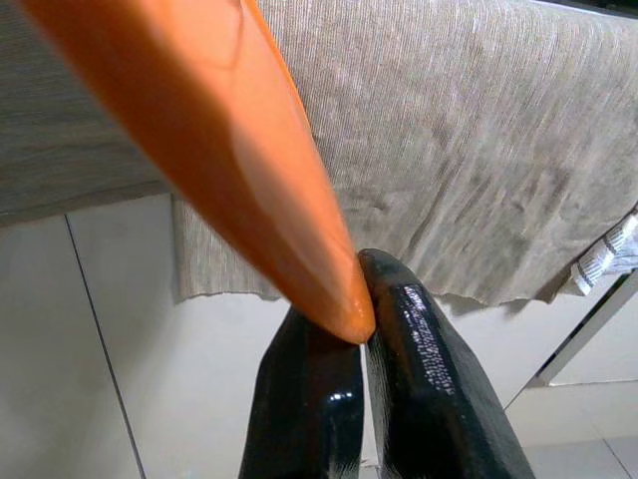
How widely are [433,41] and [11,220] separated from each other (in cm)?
30.0

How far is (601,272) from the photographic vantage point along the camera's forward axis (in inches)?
15.41

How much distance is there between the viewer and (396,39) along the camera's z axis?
0.742 ft

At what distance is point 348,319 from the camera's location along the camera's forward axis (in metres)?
0.069

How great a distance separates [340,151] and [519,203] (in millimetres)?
166

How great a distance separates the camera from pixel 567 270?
16.20 inches

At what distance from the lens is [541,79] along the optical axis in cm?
25.6

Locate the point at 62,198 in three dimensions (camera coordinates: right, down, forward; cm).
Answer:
(-17.4, -2.1, 26.8)

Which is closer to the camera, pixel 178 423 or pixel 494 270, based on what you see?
pixel 494 270

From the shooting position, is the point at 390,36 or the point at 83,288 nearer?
the point at 390,36

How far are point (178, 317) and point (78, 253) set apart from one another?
106 millimetres

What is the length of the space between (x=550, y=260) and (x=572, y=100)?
176mm

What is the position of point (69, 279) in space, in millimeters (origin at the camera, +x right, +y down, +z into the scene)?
(-206, 42, 325)

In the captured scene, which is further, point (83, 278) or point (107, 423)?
point (107, 423)

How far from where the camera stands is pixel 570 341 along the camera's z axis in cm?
53.7

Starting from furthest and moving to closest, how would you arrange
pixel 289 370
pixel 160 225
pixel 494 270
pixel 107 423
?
pixel 107 423
pixel 494 270
pixel 160 225
pixel 289 370

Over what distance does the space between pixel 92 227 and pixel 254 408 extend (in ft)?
0.932

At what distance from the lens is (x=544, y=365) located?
0.576 m

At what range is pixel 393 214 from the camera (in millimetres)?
309

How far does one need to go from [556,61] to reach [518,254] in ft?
0.578

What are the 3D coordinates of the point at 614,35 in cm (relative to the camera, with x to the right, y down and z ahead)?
(19.9, -13.0, 26.5)

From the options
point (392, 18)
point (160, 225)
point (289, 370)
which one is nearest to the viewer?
point (289, 370)

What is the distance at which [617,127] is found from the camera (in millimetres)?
292
